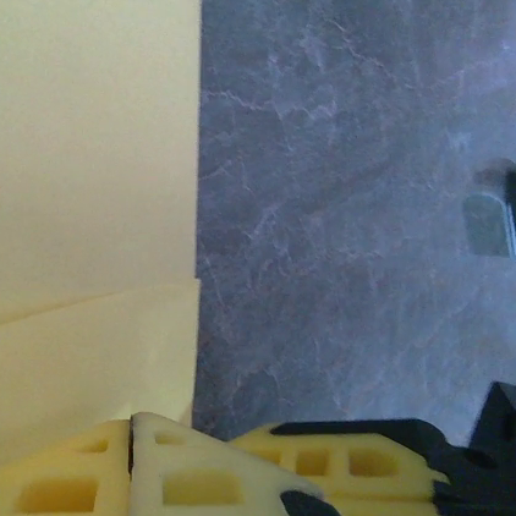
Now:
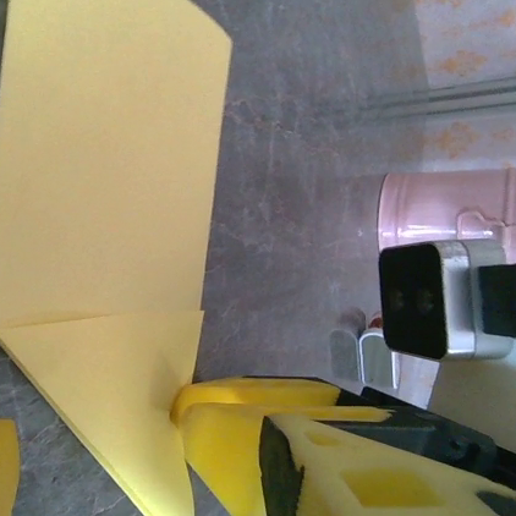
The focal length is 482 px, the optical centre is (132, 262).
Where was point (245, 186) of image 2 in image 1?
[264, 17]
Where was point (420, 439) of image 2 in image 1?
moved
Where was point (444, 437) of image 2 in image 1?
moved
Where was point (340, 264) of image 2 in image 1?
[469, 104]
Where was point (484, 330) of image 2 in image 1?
out of view
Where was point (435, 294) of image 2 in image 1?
out of view
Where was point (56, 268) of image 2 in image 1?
out of view
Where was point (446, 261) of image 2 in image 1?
out of view
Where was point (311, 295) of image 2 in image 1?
[418, 162]
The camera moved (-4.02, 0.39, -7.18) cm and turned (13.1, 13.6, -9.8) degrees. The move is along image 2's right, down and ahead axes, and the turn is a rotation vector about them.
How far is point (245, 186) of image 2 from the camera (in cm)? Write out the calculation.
Match in image 1: (264, 17)
Lens distortion: small
Corrected for the turn = (264, 17) rotated by (-13.1, -13.6, 9.8) degrees = (167, 163)
Disparity in x = 167 - 245 = -78 px
Pixels from centre = 167 - 132 = 35 px
Depth = (focal length * move right - pixels from centre * move ahead) / disparity = (482 * (-4.02) - 35 * (-7.18)) / (-78) = (-1937.64 - (-251.3)) / (-78) = -1686.34 / (-78) = 21.6 cm
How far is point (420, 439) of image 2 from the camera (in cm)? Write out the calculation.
Match in image 1: it moved, so can't triangulate
Depth by eye ≈ 13.3 cm
